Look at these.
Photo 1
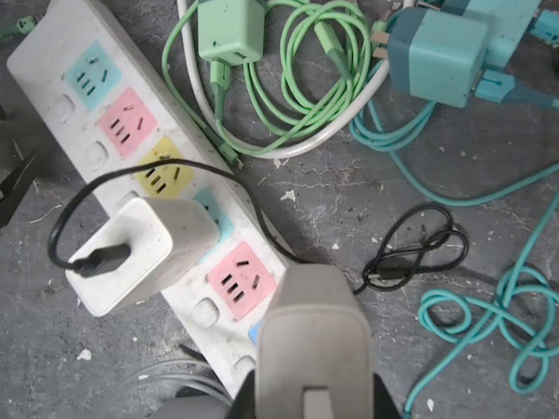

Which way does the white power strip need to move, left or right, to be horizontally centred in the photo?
Right.
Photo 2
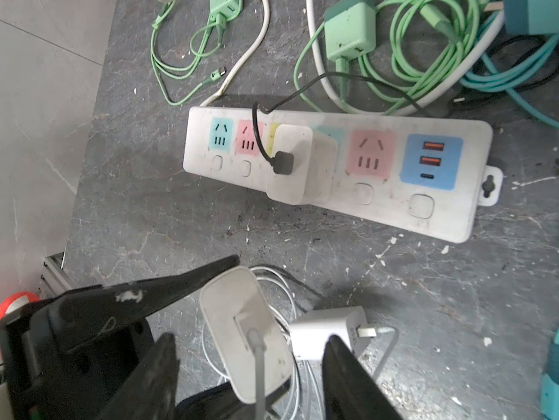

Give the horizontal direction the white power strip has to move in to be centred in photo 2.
Left.
